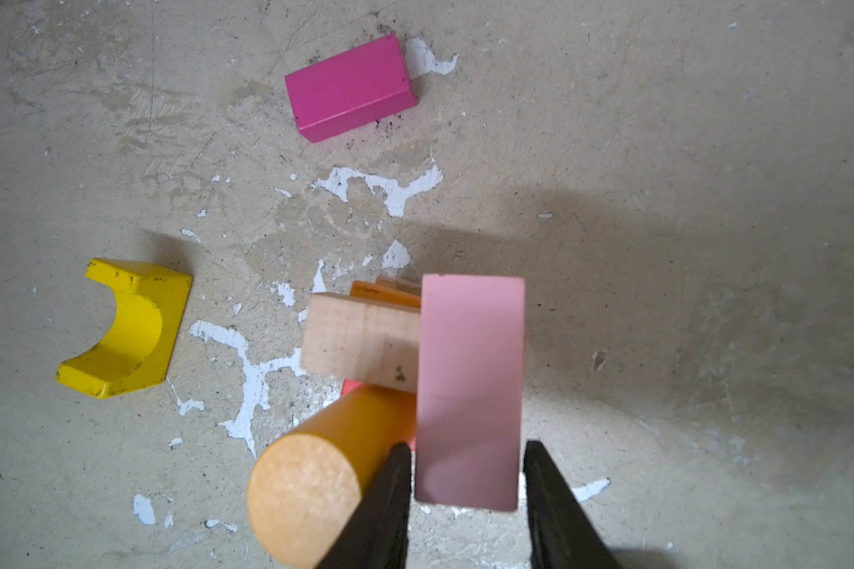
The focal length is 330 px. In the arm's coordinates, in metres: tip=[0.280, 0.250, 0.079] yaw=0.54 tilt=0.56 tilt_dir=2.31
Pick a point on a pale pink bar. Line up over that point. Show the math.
Pale pink bar: pixel (468, 390)
Where the gripper would land: (461, 464)
Offset right in the image: about 0.003 m
Offset up in the image: about 0.020 m
Image right, in the arm's axes = (cos(yaw), sin(yaw)) = (cos(0.54), sin(0.54)) = (0.858, 0.514)
Image up, in the arm's axes = (-sin(yaw), cos(yaw)) = (-0.514, 0.858)
Move = offset right * image right + offset up * image up = 0.003 * (0.858, 0.514) + 0.020 * (-0.514, 0.858) = (-0.008, 0.019) m
Goal = tip + move = (0.280, 0.250) + (-0.008, 0.019) = (0.272, 0.269) m
Distance to move = sqrt((-0.008)^2 + 0.019^2) = 0.021 m
Lined up before moving (within 0.02 m)? 0.021 >= 0.02, so no
